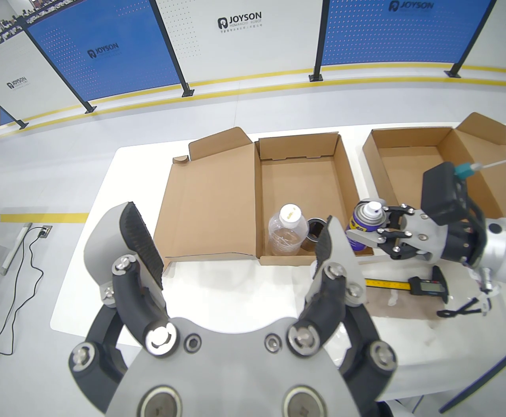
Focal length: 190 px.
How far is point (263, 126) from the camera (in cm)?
178.7
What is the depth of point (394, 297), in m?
0.351
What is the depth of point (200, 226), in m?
0.455
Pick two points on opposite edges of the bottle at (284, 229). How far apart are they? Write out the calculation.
Real span ≈ 6.7 cm
Edges: (268, 229), (308, 229)
Apparent span = 308 − 268 = 40 px
